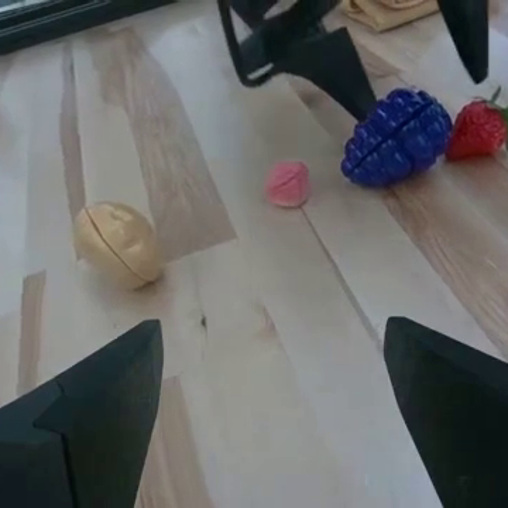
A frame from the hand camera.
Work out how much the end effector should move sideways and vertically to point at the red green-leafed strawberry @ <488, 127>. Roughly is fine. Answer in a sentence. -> Jog 140 mm to the right and 33 mm up.
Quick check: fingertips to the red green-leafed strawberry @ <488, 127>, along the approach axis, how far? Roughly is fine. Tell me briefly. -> 181 mm along the approach axis.
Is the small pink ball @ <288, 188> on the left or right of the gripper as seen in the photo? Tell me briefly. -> The small pink ball @ <288, 188>? right.
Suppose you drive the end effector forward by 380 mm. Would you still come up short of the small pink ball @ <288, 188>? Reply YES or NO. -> NO
